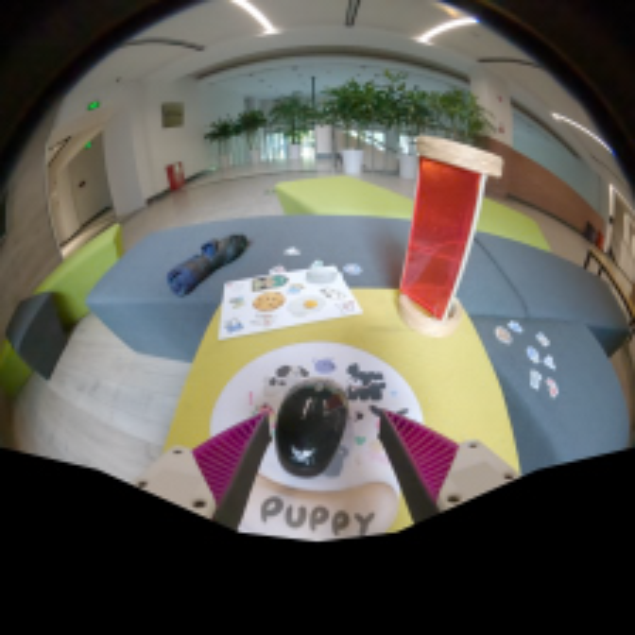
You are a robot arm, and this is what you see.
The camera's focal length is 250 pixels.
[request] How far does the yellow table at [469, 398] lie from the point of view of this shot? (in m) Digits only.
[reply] 0.251
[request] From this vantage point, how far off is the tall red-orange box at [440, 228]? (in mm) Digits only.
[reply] 251
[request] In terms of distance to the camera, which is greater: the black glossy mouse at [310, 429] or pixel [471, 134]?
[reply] pixel [471, 134]
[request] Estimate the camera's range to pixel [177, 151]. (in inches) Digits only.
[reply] 145.9
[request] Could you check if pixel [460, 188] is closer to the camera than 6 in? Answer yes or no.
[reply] No
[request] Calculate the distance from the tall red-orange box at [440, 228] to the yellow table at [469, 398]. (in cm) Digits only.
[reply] 20.8
